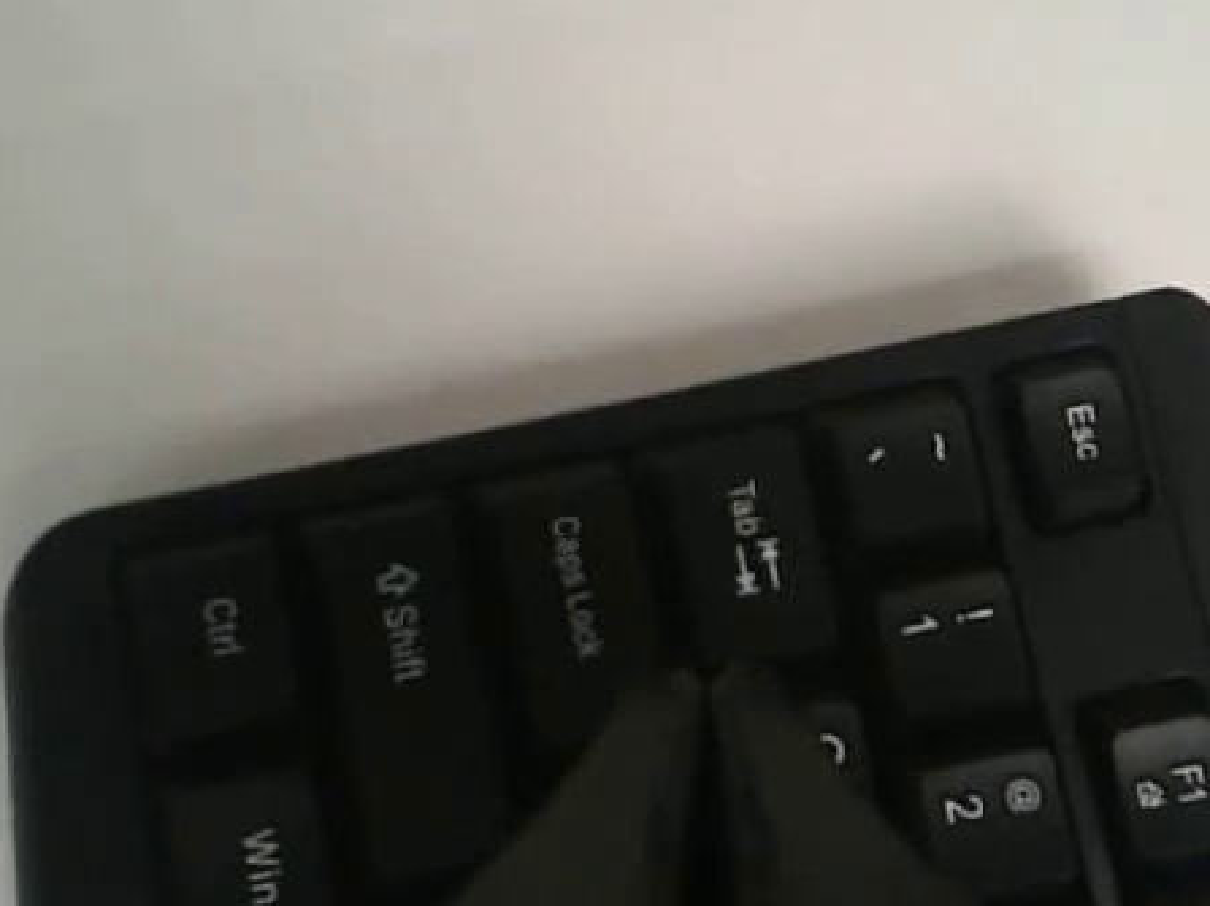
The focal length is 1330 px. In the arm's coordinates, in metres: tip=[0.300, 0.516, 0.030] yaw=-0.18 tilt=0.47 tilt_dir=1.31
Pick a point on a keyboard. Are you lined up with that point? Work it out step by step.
Keyboard: at (994, 542)
Spot straight below the gripper: (681, 782)
Offset right in the picture ≈ 0.032 m
Offset up in the picture ≈ 0.028 m
Picture right, in the arm's axes = (cos(yaw), sin(yaw)) = (cos(-0.18), sin(-0.18)) = (0.984, -0.179)
Picture up, in the arm's axes = (-sin(yaw), cos(yaw)) = (0.179, 0.984)
Move = offset right · picture right + offset up · picture up = 0.032 · (0.984, -0.179) + 0.028 · (0.179, 0.984) = (0.037, 0.022) m
New position = tip + move = (0.300, 0.516) + (0.037, 0.022) = (0.337, 0.538) m
Length of the move = √(0.037² + 0.022²) = 0.043 m
Lined up (within 0.02 m)? 0.043 ≥ 0.02, so no
